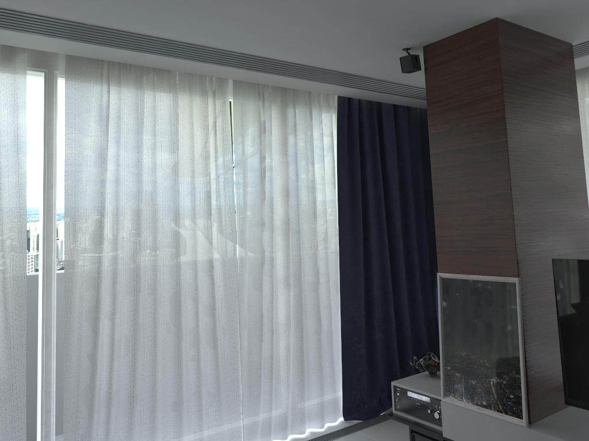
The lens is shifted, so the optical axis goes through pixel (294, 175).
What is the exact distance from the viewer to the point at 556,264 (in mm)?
2523

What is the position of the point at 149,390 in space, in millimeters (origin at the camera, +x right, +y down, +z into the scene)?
(-880, 1304, 3078)

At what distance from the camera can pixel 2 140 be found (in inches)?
111

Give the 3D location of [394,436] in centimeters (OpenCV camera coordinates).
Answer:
(71, 185, 358)

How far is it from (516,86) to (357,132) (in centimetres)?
167

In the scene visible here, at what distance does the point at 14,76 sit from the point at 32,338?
4.89ft

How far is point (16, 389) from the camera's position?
273 centimetres

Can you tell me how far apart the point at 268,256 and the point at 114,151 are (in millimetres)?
1302

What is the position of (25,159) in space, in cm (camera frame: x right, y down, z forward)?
(-152, -9, 287)

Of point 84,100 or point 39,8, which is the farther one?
point 84,100

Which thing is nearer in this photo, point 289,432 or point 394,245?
point 289,432

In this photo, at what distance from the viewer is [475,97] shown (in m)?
2.76

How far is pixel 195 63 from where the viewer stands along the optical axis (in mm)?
3206

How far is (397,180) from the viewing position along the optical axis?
4.44m

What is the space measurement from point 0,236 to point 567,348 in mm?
2968

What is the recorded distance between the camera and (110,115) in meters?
3.15

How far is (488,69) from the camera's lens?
2.69 m

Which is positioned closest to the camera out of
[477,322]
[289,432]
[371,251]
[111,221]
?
[477,322]

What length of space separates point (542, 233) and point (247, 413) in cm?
222

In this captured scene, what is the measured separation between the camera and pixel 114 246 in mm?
3040

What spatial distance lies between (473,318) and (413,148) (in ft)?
7.29

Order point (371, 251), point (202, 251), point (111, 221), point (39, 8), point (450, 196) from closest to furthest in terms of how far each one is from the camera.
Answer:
point (39, 8), point (450, 196), point (111, 221), point (202, 251), point (371, 251)
